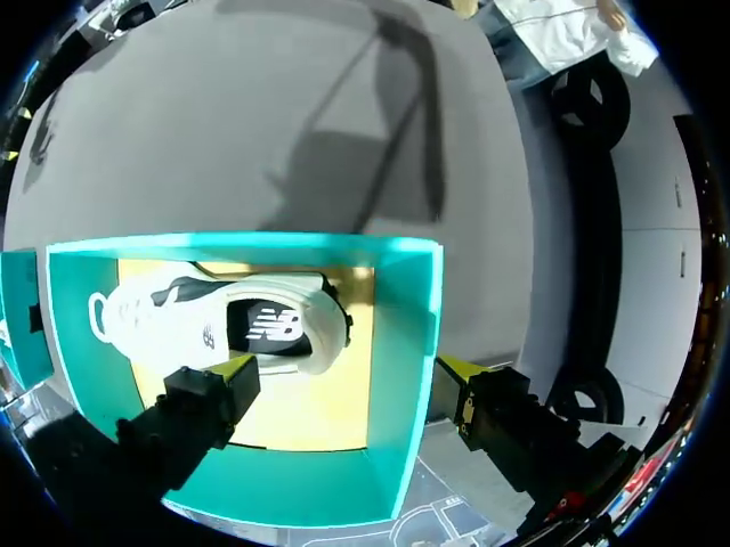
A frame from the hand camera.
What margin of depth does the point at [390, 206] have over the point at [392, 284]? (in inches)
2.4 in.

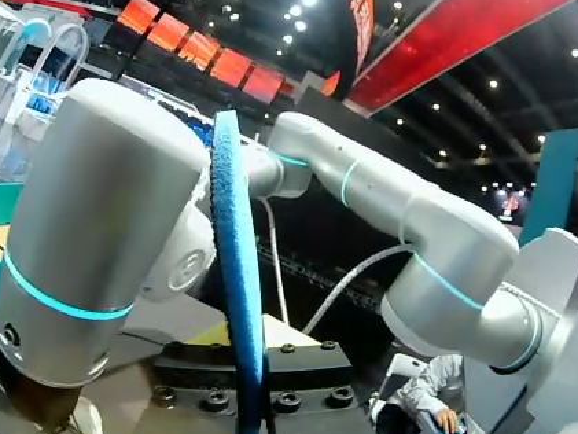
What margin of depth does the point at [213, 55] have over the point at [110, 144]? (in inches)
228.9 in.

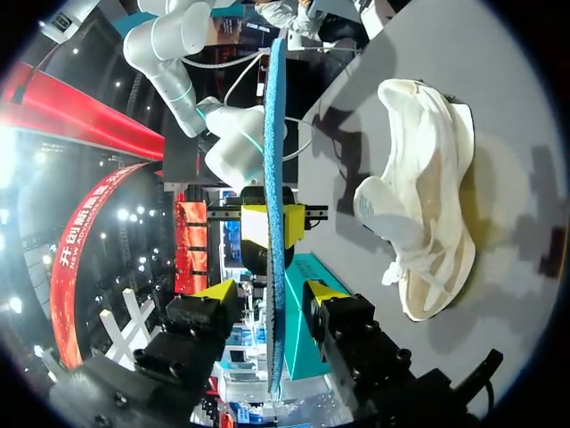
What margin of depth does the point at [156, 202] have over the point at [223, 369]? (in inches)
56.1 in.

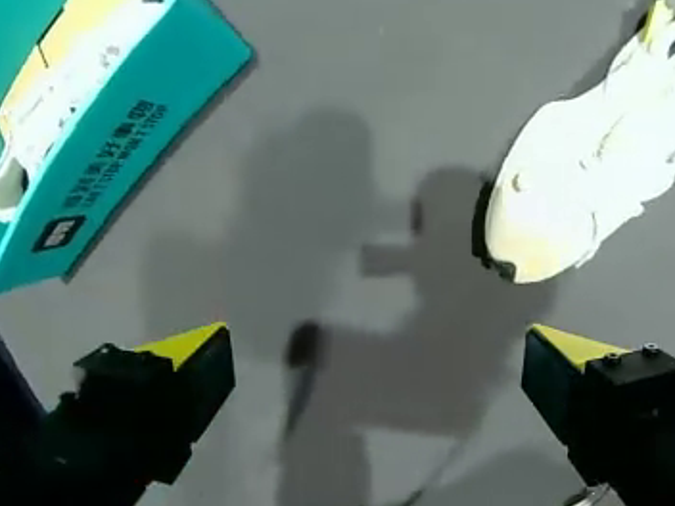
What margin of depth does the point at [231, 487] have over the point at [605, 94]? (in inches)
8.4 in.

